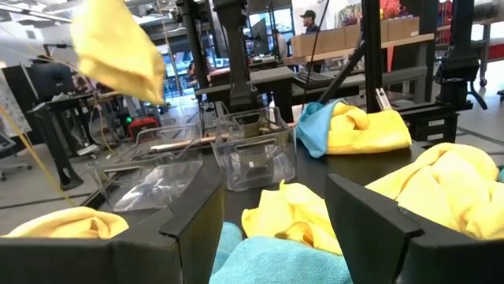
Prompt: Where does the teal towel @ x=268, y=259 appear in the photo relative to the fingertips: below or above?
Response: below

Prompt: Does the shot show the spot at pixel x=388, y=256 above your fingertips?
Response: no

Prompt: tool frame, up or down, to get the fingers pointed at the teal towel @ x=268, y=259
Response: down

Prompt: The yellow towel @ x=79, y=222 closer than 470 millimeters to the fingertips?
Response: yes

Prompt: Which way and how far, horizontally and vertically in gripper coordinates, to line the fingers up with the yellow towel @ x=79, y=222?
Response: 248 millimeters left; 161 millimeters down

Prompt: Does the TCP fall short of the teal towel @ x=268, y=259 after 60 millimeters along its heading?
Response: yes

